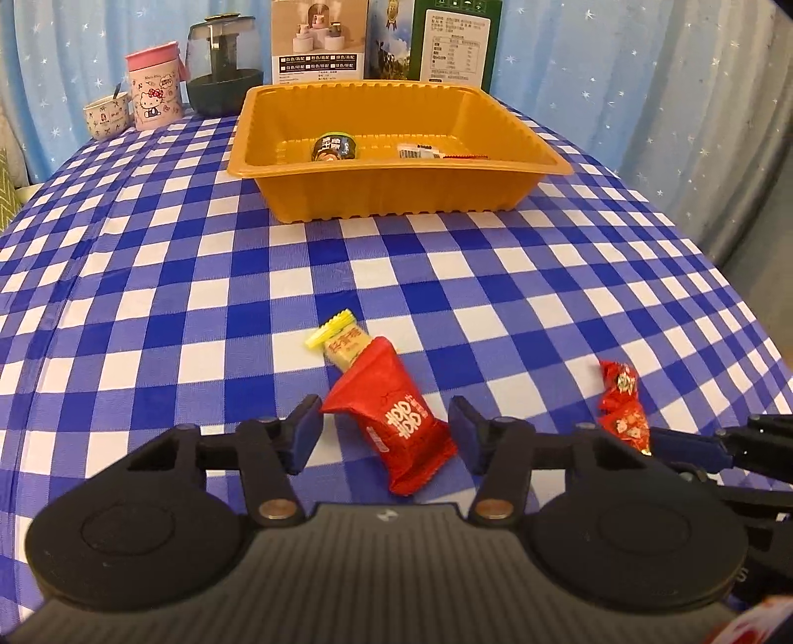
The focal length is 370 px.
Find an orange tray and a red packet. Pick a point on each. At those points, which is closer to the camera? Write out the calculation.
Orange tray: at (282, 119), depth ≈ 35.9 cm
Red packet: at (378, 392), depth ≈ 15.0 cm
Compare the depths: 15.0 < 35.9
Closer: red packet
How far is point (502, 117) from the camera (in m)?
0.340
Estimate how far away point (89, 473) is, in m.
0.132
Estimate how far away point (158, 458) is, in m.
0.076
